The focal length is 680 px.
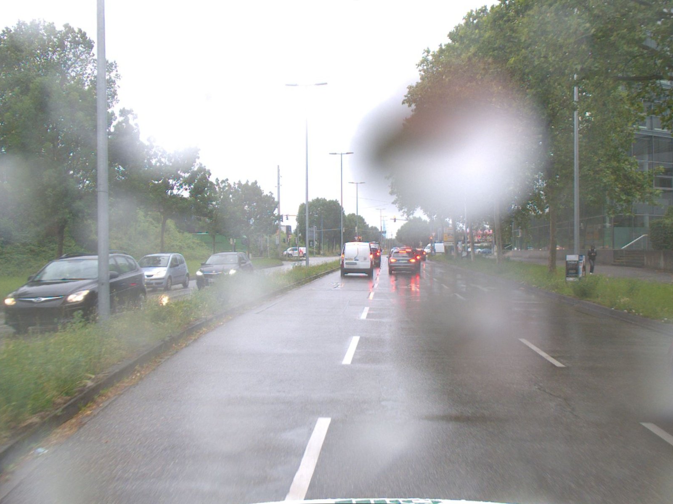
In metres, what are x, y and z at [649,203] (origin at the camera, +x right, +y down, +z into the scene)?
(12.87, -1.89, 27.61)

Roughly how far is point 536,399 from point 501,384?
29.8 inches

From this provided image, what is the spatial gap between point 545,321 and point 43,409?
1139cm

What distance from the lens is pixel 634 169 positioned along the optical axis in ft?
89.4

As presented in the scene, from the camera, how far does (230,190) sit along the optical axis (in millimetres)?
62550

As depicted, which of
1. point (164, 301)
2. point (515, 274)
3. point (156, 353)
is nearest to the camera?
point (156, 353)

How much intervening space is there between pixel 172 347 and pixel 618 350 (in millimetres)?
6978

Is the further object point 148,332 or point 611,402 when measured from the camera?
point 148,332

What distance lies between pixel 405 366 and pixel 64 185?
25.1m

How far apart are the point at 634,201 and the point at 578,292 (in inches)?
391

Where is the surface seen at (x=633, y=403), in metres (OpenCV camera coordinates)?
(3.05, 1.49, 6.90)

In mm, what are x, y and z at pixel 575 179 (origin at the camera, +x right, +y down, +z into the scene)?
(10029, -2920, 28226)

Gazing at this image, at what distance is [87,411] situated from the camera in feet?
21.2

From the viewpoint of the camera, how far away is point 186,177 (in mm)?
46398

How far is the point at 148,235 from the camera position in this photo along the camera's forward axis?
62081mm

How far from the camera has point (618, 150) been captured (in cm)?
2797

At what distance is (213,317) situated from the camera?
545 inches

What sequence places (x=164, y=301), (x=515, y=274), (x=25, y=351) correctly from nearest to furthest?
(x=25, y=351) < (x=164, y=301) < (x=515, y=274)

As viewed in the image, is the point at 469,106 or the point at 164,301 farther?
the point at 469,106

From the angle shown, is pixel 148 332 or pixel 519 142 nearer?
pixel 148 332

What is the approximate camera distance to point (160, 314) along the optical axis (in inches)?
468

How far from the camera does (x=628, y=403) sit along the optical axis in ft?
22.6

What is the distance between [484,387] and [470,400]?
0.61m
